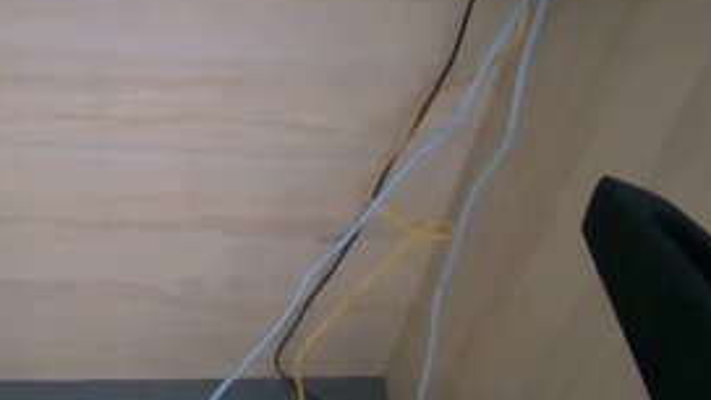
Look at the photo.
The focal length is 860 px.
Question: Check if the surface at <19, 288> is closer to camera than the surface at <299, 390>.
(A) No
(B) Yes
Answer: B

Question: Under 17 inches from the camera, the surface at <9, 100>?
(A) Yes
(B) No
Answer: B

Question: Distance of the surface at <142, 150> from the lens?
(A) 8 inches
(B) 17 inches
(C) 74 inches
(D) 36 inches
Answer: D

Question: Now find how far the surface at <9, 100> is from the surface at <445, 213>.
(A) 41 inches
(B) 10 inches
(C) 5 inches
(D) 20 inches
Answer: D

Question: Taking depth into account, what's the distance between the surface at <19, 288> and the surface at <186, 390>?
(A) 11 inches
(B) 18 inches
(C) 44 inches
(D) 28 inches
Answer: A

